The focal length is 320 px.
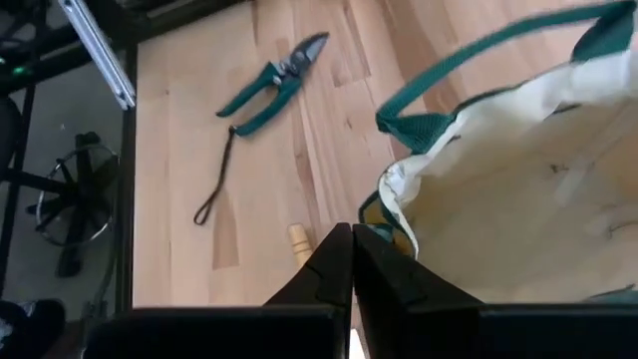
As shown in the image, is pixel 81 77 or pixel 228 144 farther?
pixel 81 77

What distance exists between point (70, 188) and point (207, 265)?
1478 millimetres

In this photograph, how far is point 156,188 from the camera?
395mm

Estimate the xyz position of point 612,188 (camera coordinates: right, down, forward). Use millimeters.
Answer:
(242, 9, 269)

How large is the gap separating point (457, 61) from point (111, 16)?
1.585ft

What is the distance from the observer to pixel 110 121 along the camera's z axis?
165.0cm

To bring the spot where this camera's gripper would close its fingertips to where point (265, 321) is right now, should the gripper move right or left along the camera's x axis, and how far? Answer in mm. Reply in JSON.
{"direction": "left", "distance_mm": 17}

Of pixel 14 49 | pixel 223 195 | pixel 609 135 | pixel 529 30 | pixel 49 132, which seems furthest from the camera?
pixel 49 132

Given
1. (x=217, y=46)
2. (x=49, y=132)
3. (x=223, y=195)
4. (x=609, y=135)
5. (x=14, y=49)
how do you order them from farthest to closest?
(x=49, y=132), (x=14, y=49), (x=217, y=46), (x=223, y=195), (x=609, y=135)

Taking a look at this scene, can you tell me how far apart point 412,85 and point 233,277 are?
0.26 metres

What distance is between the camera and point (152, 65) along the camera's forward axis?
46.6 centimetres

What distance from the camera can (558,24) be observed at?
17.3cm

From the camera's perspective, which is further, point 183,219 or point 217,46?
point 217,46

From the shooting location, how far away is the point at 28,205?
157.2 centimetres

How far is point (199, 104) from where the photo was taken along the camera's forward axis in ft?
1.38

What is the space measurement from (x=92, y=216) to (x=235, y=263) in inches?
56.72

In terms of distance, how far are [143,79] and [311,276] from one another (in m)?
0.50

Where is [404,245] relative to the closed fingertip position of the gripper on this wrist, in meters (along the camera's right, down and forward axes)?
(0.028, 0.015, 0.049)

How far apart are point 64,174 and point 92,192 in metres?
0.22

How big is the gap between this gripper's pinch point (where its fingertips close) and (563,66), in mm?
156

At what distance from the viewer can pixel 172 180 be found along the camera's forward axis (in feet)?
1.28

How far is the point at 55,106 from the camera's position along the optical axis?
1826 millimetres

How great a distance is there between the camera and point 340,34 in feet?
1.30

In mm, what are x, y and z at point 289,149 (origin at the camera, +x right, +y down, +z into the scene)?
(-42, -33, 364)

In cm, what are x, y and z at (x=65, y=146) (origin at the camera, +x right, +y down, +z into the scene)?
(-138.9, -17.1, 168.7)

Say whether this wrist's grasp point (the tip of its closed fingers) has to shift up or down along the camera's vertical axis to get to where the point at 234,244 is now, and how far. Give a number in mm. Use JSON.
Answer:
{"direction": "down", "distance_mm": 53}

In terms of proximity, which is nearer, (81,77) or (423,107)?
(423,107)
